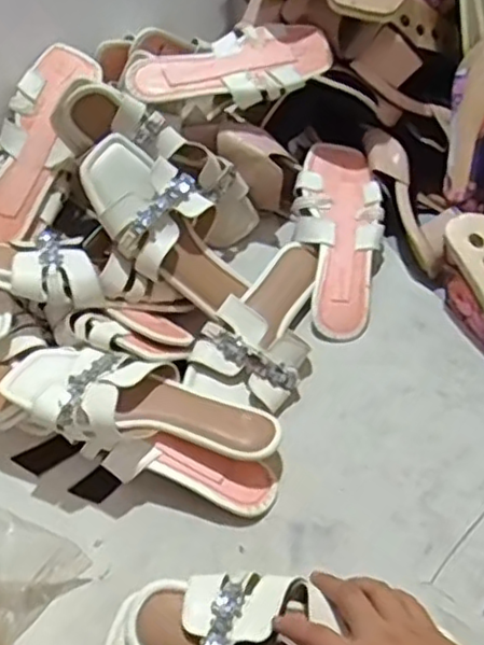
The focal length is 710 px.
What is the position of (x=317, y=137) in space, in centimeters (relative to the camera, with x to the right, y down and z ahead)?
(9.5, -23.2, 87.7)

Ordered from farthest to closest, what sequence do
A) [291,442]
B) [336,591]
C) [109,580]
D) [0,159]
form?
[0,159], [291,442], [109,580], [336,591]

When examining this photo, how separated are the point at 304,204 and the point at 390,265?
0.117m

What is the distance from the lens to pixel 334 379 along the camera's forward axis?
26.75 inches

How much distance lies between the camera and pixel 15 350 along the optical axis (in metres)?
0.677

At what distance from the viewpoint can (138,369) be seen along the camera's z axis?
643 mm

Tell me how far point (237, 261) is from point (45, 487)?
12.64 inches

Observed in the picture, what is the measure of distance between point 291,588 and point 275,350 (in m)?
0.226

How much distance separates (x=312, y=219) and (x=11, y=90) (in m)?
0.343

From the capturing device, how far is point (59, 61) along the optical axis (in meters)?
0.755

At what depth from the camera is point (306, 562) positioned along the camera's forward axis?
56.6cm

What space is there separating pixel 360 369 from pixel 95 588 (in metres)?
0.301

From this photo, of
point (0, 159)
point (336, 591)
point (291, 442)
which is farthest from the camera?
point (0, 159)

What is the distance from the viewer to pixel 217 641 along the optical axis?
492 mm

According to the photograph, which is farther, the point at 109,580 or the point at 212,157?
the point at 212,157

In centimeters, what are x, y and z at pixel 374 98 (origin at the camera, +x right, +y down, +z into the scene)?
(14.7, -24.8, 76.9)

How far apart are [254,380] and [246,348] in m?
0.031

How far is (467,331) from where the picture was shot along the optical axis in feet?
2.333

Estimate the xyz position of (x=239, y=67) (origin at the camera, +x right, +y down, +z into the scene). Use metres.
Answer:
(-0.002, -0.275, 0.751)

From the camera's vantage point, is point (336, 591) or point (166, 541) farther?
point (166, 541)

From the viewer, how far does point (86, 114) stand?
0.700m

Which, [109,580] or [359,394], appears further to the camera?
[359,394]

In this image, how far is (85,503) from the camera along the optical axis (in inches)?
24.51
